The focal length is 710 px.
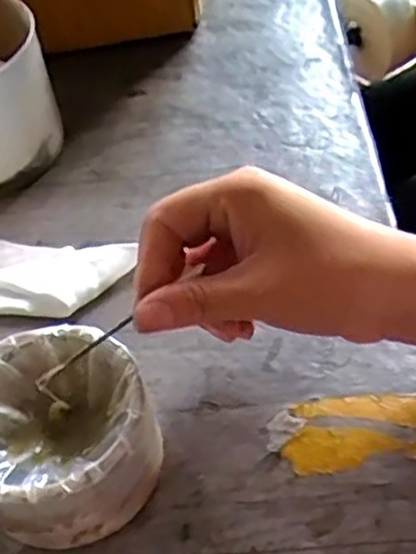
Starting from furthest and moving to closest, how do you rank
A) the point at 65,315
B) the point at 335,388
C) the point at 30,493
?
the point at 65,315 → the point at 335,388 → the point at 30,493

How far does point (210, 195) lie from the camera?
29.9cm

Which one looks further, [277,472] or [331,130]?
[331,130]

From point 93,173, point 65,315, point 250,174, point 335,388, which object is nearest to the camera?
point 250,174

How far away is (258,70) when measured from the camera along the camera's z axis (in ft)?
1.723

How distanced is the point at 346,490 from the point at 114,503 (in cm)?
10.3

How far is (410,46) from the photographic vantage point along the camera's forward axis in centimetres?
135.4

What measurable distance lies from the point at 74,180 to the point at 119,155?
0.035 m

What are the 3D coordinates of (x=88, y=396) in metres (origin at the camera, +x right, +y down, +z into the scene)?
(-0.053, 0.054, 0.317)

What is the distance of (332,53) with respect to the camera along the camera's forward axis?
0.529 metres

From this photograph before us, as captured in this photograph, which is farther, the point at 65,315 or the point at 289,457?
the point at 65,315

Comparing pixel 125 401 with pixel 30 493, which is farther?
pixel 125 401

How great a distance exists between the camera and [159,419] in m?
0.343

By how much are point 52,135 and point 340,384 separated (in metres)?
0.254

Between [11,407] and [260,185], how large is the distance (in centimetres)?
14.5

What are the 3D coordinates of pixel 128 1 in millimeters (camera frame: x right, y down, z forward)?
(-56, -196, 537)

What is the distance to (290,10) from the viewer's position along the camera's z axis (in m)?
0.574

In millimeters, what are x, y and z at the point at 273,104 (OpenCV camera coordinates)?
(45, -117, 501)

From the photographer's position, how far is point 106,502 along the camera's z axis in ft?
0.941

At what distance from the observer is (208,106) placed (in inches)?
20.02

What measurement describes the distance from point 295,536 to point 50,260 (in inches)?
8.25

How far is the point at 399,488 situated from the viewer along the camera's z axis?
30.7cm
